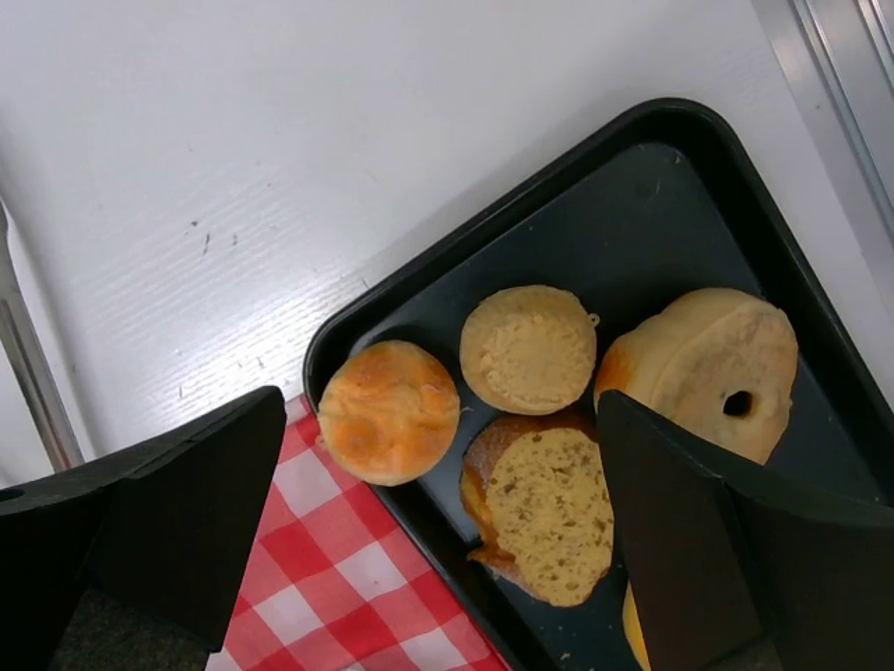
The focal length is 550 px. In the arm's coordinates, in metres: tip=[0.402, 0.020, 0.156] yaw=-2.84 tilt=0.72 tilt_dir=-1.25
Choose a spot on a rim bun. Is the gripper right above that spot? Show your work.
Rim bun: at (387, 411)
Spot straight below the gripper: (455, 329)
Error right in the image ≈ -0.028 m
Error up in the image ≈ -0.031 m
Image right, in the arm's axes = (cos(yaw), sin(yaw)) = (cos(-2.84), sin(-2.84)) = (-0.955, -0.297)
Image up, in the arm's axes = (-sin(yaw), cos(yaw)) = (0.297, -0.955)
Move = error right × image right + error up × image up = -0.028 × (-0.955, -0.297) + (-0.031) × (0.297, -0.955) = (0.018, 0.038) m
New position = tip + move = (0.402, 0.020) + (0.018, 0.038) = (0.420, 0.058) m
Distance to move = √(0.018² + 0.038²) = 0.042 m
Lined up (within 0.02 m)? 0.042 ≥ 0.02, so no
